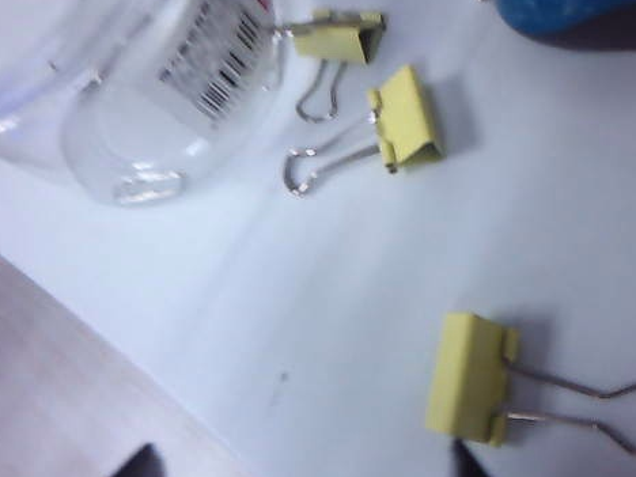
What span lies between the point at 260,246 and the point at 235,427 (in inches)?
1.96

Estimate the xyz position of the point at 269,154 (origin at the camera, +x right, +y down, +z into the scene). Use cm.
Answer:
(-1.5, -2.6, 19.2)

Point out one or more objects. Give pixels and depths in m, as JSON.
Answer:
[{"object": "box", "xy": [90, 21], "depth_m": 0.153}]

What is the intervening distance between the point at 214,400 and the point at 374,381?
47mm

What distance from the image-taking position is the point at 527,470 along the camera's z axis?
0.131 metres

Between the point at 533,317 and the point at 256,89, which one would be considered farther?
the point at 256,89

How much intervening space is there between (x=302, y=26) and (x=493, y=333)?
11.1 centimetres

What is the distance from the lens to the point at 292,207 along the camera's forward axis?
18.2 cm

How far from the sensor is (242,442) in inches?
6.52

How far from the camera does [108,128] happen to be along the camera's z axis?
177 millimetres

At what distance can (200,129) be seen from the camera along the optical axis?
186mm

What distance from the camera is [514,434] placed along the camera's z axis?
135 millimetres

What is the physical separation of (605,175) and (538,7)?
0.043 meters

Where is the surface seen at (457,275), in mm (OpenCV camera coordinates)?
(35, 9, 152)

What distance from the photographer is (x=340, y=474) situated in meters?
0.151

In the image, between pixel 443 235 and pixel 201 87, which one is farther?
pixel 201 87

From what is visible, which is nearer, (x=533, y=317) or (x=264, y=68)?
(x=533, y=317)

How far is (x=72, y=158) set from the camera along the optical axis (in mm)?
187
